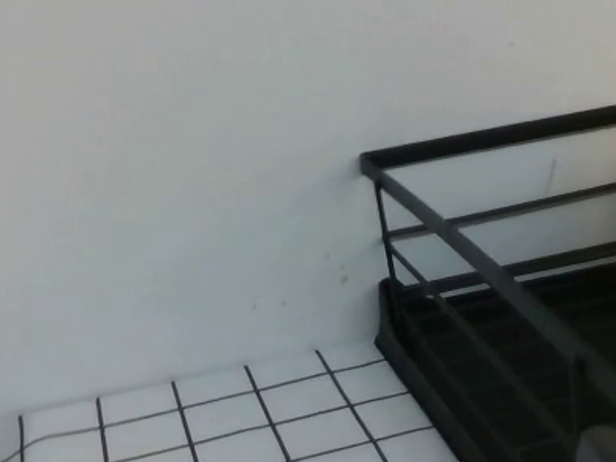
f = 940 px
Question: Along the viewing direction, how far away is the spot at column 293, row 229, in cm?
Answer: 64.0 cm from the camera.

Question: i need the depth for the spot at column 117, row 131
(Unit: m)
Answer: I'd estimate 0.582 m.

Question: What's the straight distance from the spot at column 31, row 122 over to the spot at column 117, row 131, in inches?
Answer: Just about 2.0 in.

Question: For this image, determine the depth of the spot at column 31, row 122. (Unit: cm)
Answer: About 56.6 cm.

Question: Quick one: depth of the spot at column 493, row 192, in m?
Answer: Depth: 0.664 m.

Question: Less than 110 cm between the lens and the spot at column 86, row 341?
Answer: Yes.

